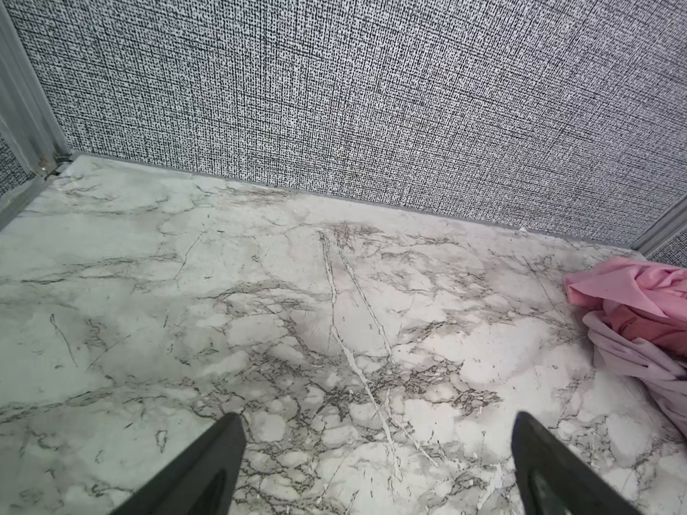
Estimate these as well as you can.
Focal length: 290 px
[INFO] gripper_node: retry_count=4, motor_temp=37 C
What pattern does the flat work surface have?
It has a white marble look with dark grey veins.
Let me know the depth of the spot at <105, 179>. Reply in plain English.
The depth of the spot at <105, 179> is 419 mm.
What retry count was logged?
The logged retry count was 4.
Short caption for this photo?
Folded fabric on a marbled surface
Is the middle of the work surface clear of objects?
Yes, nothing is resting in the middle of the surface.
